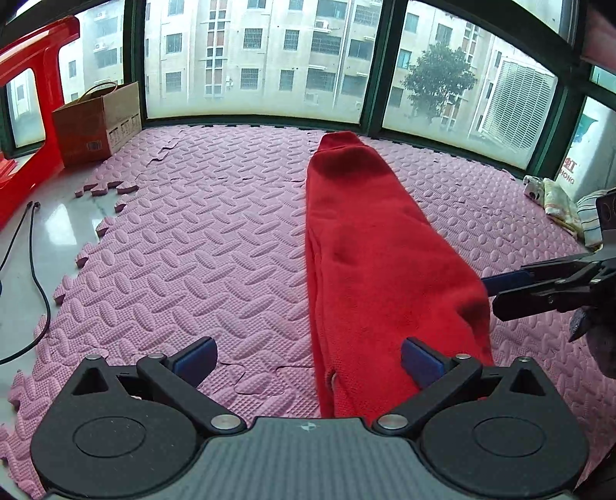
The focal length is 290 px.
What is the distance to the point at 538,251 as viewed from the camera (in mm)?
372

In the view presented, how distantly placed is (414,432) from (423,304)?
0.150m

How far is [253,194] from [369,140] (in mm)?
378

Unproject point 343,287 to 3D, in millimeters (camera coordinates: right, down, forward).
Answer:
(25, 12, 212)

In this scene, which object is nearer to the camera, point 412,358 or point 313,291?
point 412,358

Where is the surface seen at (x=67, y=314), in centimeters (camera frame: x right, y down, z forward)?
(-22.5, 3.9, 19.4)

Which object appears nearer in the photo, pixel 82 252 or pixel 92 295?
pixel 92 295

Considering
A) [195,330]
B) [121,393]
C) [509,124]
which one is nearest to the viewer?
[121,393]

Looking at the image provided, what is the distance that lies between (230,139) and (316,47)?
1.016 ft

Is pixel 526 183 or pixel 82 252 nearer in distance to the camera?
pixel 82 252

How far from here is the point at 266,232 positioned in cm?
30.9

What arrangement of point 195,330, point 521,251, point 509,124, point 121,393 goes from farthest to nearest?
point 509,124 → point 521,251 → point 195,330 → point 121,393

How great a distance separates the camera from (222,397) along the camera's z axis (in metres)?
0.172

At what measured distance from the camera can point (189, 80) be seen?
1.780ft

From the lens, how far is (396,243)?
0.246 meters

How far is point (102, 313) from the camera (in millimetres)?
202

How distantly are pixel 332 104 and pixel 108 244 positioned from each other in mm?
594

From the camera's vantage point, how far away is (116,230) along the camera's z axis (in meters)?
0.286

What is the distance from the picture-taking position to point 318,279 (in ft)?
0.772

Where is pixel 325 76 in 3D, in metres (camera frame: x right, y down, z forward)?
(0.037, -0.467, 0.569)

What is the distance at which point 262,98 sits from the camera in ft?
1.972

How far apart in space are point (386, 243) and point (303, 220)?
0.119 m

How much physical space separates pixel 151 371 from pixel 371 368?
0.113 m
